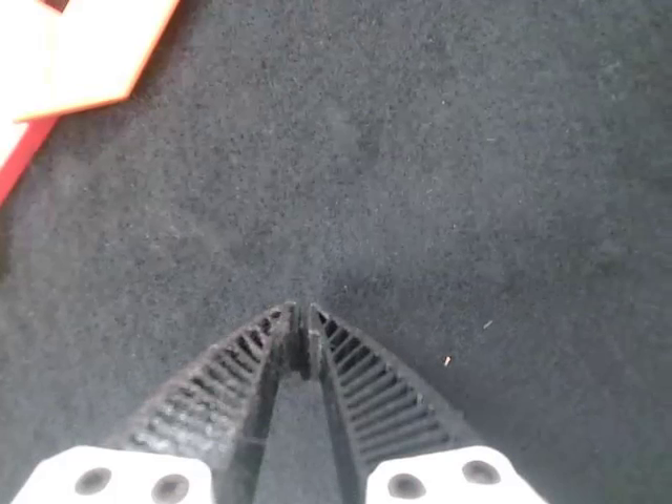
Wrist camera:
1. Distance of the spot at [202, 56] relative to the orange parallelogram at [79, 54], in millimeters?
40 millimeters
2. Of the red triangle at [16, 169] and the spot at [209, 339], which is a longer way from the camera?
the red triangle at [16, 169]
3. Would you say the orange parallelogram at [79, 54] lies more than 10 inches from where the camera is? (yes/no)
no
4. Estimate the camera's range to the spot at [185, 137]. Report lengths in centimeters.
15.3 centimeters
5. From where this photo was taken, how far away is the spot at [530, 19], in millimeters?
141 millimeters
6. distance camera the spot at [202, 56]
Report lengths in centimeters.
15.5 centimeters
